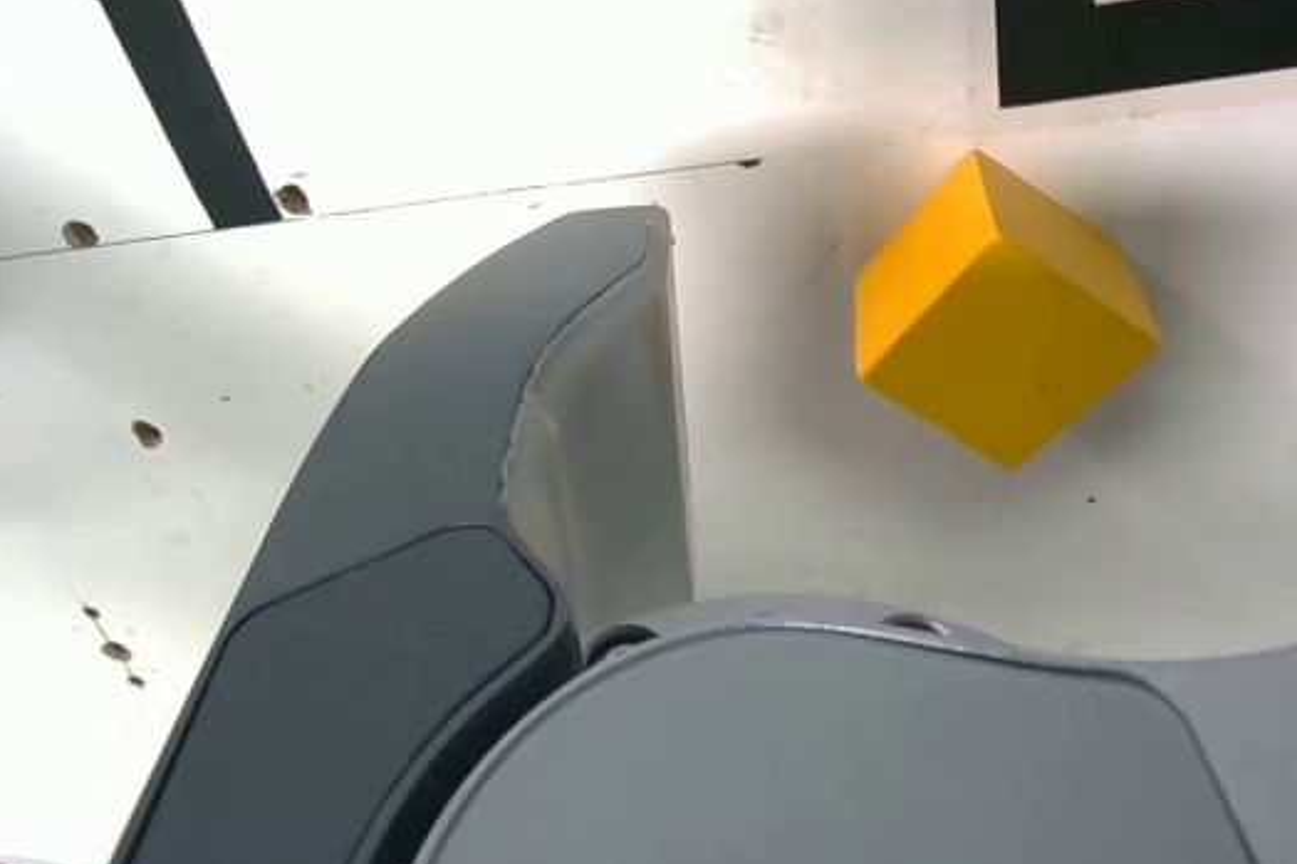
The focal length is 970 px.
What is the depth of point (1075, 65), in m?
0.190
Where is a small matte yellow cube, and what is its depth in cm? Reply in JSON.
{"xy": [1003, 315], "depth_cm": 17.6}
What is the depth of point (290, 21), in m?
0.210
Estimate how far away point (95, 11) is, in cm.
21.6
